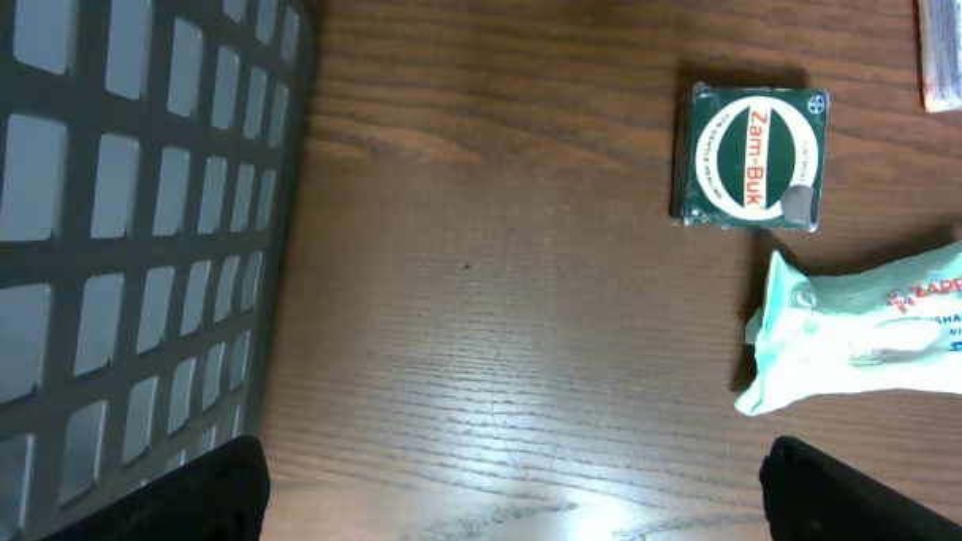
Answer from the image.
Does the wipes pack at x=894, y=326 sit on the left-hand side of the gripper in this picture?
No.
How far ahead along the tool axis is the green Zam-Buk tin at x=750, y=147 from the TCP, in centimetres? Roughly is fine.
16 cm.
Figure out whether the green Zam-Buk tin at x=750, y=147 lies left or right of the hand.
Right.
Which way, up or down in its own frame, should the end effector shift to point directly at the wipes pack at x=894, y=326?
Down.
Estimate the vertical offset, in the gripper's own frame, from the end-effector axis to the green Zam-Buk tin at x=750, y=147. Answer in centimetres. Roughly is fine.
3 cm up.
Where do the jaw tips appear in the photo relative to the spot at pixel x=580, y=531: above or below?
Above.
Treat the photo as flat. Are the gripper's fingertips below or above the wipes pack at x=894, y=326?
Below.
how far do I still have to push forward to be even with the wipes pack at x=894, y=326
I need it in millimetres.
123 mm.
